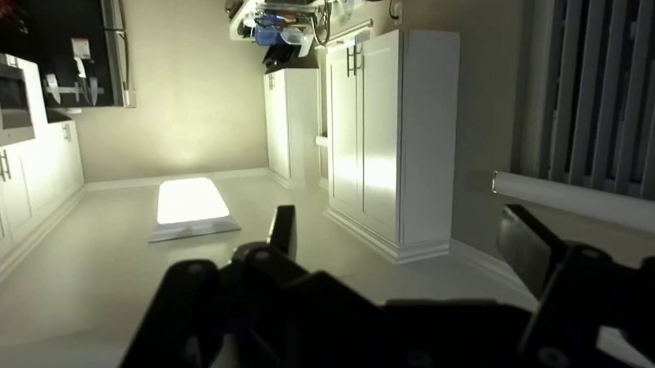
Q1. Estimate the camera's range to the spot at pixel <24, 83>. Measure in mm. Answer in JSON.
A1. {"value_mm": 2236}

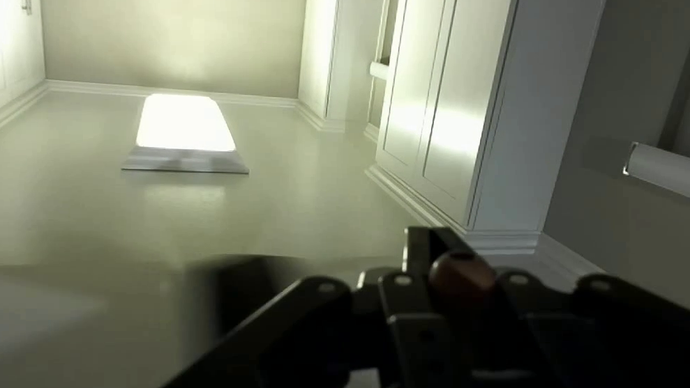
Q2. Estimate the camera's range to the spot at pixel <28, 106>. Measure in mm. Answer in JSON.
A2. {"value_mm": 3089}

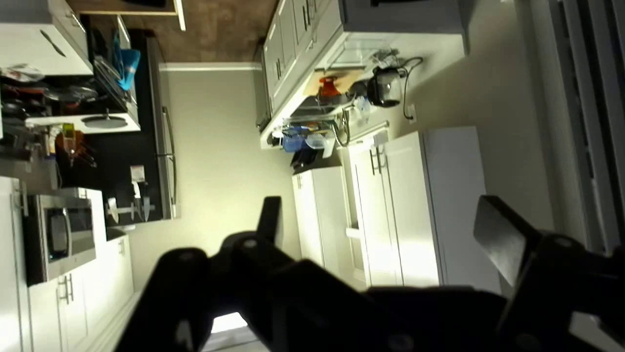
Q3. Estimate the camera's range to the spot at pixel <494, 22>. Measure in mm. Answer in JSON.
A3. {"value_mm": 1649}

